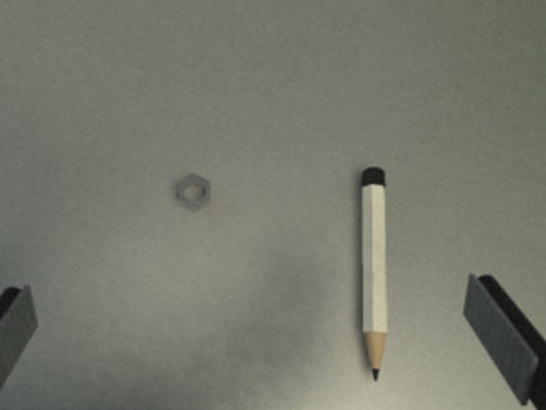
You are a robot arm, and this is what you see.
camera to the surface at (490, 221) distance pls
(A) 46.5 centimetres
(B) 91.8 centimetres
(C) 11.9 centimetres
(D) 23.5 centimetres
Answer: D
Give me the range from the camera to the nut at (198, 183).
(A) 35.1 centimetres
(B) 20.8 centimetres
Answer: B
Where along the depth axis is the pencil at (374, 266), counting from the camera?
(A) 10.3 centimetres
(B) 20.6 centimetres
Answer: B
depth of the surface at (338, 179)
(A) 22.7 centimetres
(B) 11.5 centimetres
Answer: A
